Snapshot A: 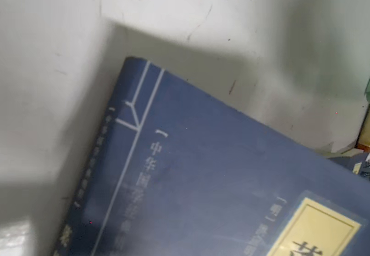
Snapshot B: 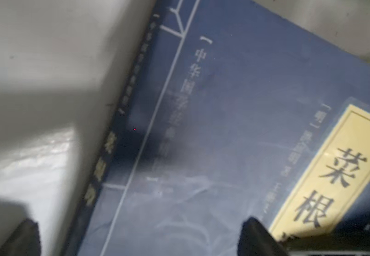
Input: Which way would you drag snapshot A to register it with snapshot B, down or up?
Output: up
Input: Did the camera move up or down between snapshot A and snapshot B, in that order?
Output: down
